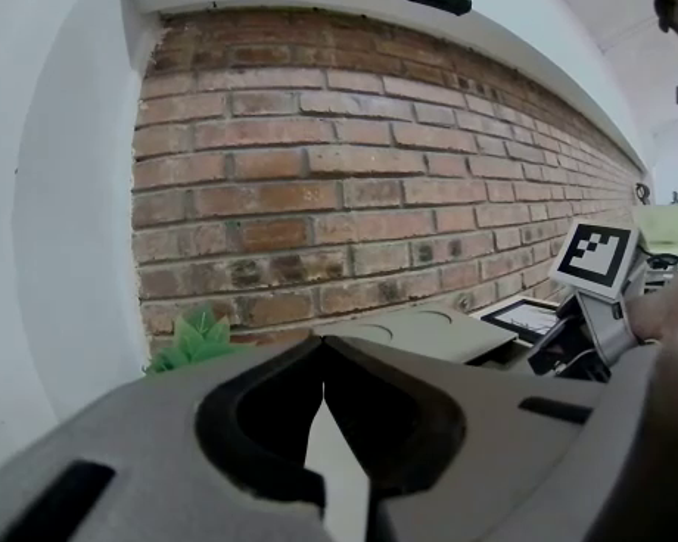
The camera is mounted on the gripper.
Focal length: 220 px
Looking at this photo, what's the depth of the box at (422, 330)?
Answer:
31.8 cm.
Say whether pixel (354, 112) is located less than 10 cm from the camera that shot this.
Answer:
No.
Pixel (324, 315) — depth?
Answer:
37.2 cm.
